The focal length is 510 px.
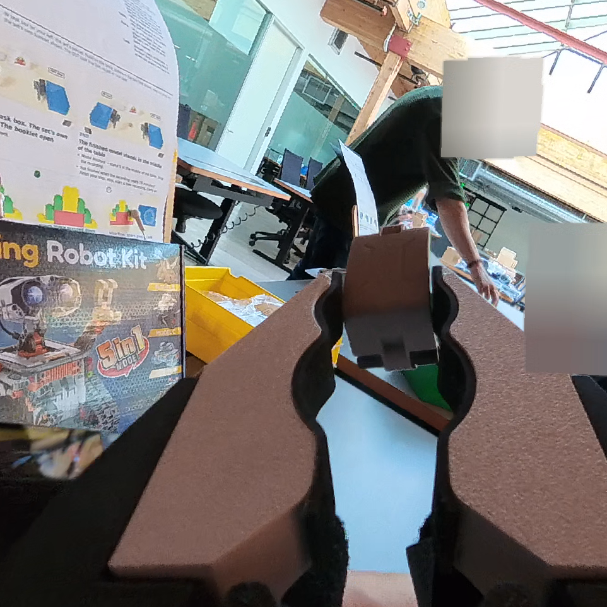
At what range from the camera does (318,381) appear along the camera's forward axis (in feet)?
0.340

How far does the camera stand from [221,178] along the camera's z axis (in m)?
2.944

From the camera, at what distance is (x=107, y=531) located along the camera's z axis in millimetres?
73

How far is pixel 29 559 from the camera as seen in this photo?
0.071 meters

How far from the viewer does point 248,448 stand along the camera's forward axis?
0.270 ft

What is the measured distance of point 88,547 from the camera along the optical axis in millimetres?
71

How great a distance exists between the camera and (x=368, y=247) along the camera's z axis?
0.143 meters

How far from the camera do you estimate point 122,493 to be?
0.256 ft

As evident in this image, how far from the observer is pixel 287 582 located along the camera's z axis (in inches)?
2.95
